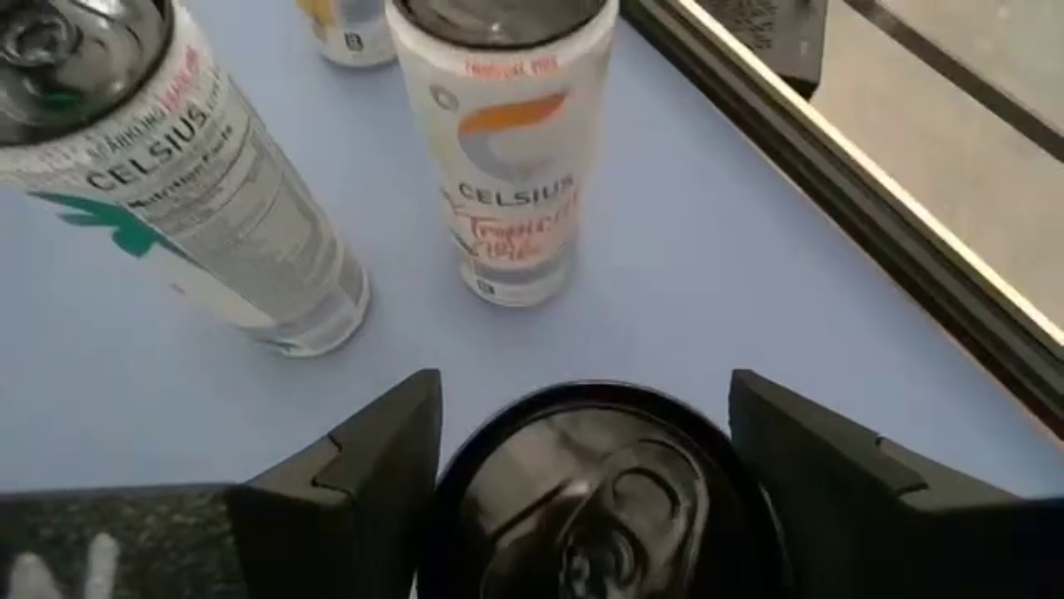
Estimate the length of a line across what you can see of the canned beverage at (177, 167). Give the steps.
Physical span ~ 5.2 cm
Edges: (127, 252), (230, 81)
Span in the image = sqrt((230 - 127)**2 + (252 - 81)**2) = 200 px
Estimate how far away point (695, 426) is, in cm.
8.5
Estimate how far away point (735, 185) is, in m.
0.280
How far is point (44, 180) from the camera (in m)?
0.111
